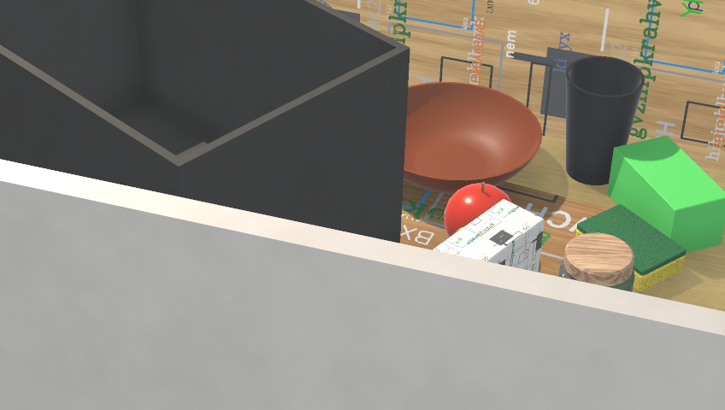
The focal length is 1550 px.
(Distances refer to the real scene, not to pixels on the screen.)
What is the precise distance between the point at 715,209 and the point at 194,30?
1.760 feet

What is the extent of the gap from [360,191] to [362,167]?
0.083ft

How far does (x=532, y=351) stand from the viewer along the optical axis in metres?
0.869

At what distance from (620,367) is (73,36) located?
0.864 meters

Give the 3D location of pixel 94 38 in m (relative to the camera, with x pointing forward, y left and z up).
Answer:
(1.580, 0.273, 0.169)

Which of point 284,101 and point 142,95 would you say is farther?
point 142,95

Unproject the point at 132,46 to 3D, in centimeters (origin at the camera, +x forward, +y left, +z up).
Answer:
(162.5, 24.0, 16.6)

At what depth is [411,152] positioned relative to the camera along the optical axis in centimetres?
159.2

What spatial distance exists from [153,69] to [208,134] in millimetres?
94

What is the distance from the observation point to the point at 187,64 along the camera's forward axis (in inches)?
62.21

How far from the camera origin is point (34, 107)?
1.311 metres

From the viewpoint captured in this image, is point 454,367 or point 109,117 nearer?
point 454,367

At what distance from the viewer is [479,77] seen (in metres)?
2.012

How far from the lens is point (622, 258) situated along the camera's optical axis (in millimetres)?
1243

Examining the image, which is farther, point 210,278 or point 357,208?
point 357,208

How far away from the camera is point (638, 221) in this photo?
147.1cm

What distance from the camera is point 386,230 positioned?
1.437m
